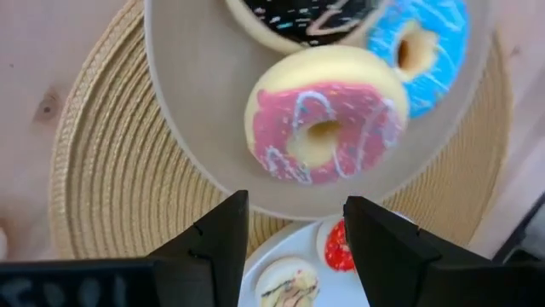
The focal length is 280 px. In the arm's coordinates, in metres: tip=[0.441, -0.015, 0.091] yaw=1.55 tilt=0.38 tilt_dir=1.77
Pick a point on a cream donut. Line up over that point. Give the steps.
Cream donut: at (286, 286)
Where the gripper would land: (254, 163)
Offset right in the image ≈ 0.023 m
Offset up in the image ≈ -0.097 m
Image right, in the arm's axes = (cos(yaw), sin(yaw)) = (cos(1.55), sin(1.55)) = (0.021, 1.000)
Image up, in the arm's axes = (-sin(yaw), cos(yaw)) = (-1.000, 0.021)
Move = offset right × image right + offset up × image up = 0.023 × (0.021, 1.000) + (-0.097) × (-1.000, 0.021) = (0.097, 0.021) m
Target = tip + move = (0.441, -0.015) + (0.097, 0.021) = (0.538, 0.006) m
Distance to move = √(0.097² + 0.021²) = 0.099 m
Already lined up (within 0.02 m)? 0.099 ≥ 0.02, so no
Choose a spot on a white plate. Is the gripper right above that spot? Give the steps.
White plate: at (292, 242)
Where the gripper would land: (254, 163)
Offset right in the image ≈ 0.027 m
Offset up in the image ≈ -0.061 m
Image right, in the arm's axes = (cos(yaw), sin(yaw)) = (cos(1.55), sin(1.55)) = (0.021, 1.000)
Image up, in the arm's axes = (-sin(yaw), cos(yaw)) = (-1.000, 0.021)
Move = offset right × image right + offset up × image up = 0.027 × (0.021, 1.000) + (-0.061) × (-1.000, 0.021) = (0.062, 0.026) m
Target = tip + move = (0.441, -0.015) + (0.062, 0.026) = (0.503, 0.011) m
Distance to move = √(0.062² + 0.026²) = 0.067 m
Lined up (within 0.02 m)? 0.067 ≥ 0.02, so no
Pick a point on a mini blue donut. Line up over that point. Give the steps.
Mini blue donut: at (441, 16)
Where the gripper would land: (254, 163)
Offset right in the image ≈ 0.098 m
Offset up in the image ≈ 0.081 m
Image right, in the arm's axes = (cos(yaw), sin(yaw)) = (cos(1.55), sin(1.55)) = (0.021, 1.000)
Image up, in the arm's axes = (-sin(yaw), cos(yaw)) = (-1.000, 0.021)
Move = offset right × image right + offset up × image up = 0.098 × (0.021, 1.000) + 0.081 × (-1.000, 0.021) = (-0.079, 0.100) m
Target = tip + move = (0.441, -0.015) + (-0.079, 0.100) = (0.362, 0.085) m
Distance to move = √((-0.079)² + 0.100²) = 0.127 m
Already lined up (within 0.02 m)? 0.127 ≥ 0.02, so no
